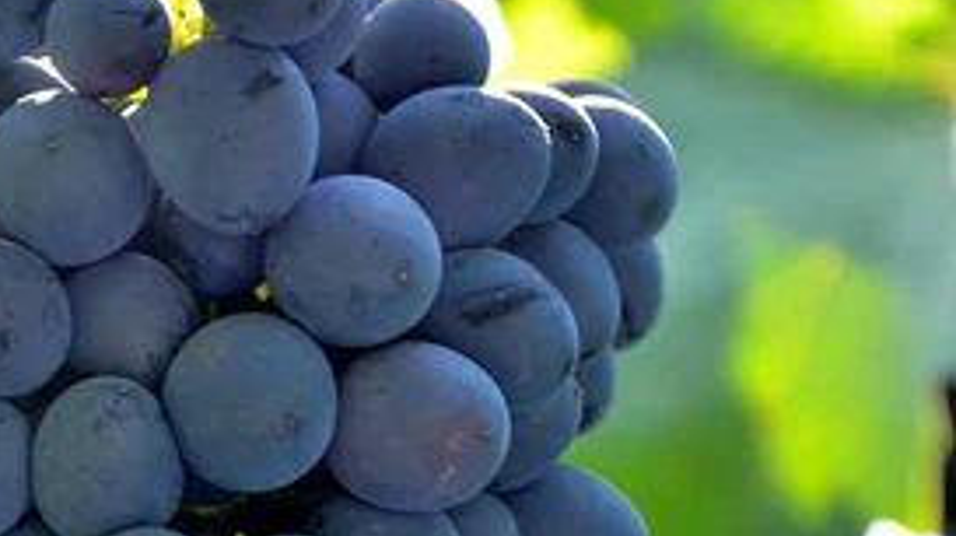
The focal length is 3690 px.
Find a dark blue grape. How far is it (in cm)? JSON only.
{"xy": [229, 134], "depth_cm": 39.1}
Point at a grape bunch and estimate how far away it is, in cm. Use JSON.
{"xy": [204, 460], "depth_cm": 39.4}
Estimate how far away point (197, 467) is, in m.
0.396
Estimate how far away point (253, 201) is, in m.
0.393
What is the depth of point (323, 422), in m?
0.396
